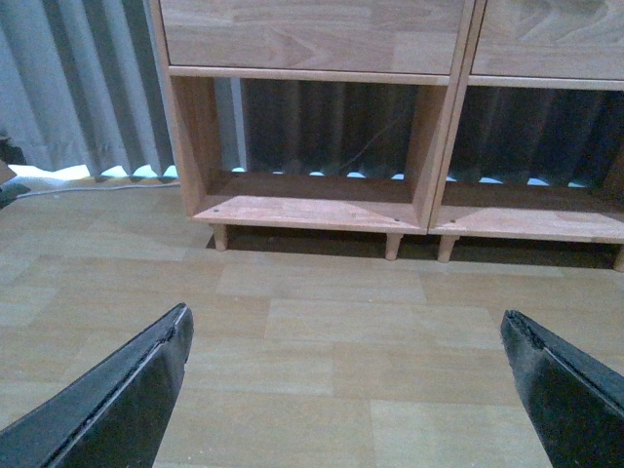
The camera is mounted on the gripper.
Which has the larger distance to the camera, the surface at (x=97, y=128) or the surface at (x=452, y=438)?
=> surface at (x=97, y=128)
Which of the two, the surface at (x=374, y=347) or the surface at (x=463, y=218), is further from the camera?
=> surface at (x=463, y=218)
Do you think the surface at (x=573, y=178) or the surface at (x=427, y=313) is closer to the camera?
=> surface at (x=427, y=313)
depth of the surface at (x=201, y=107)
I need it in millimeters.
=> 992
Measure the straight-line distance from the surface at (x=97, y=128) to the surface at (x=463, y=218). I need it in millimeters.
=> 1178
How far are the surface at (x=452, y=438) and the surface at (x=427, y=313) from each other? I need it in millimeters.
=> 296
